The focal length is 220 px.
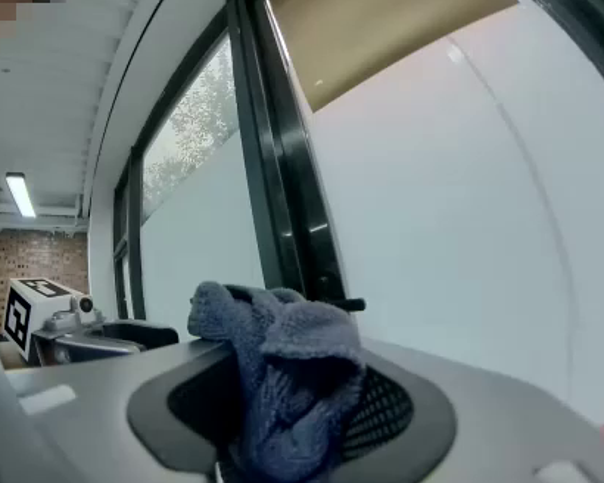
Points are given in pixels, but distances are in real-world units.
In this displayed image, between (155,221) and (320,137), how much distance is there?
133.4 cm

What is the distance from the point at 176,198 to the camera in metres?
1.12

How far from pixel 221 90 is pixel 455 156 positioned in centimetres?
98.9

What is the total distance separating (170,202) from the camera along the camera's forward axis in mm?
1168

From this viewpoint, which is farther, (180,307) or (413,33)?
(180,307)

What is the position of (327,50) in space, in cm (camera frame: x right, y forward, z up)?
(7.4, 47.4, 51.0)

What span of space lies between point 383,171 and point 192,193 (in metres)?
0.89

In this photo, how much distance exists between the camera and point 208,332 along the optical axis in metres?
0.09

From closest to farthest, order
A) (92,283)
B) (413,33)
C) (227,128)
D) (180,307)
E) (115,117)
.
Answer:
(413,33)
(227,128)
(180,307)
(115,117)
(92,283)

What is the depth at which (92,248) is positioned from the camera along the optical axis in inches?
76.40

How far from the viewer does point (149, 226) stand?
1422 mm

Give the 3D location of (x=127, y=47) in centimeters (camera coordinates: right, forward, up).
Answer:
(-110.8, 86.5, 121.2)

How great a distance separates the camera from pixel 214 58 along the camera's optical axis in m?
0.92

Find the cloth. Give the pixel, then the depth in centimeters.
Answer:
(282, 402), 8.1 centimeters

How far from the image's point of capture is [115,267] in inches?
79.00

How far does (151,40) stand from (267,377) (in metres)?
1.78

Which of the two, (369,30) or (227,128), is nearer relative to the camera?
(369,30)

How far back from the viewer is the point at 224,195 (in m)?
0.80
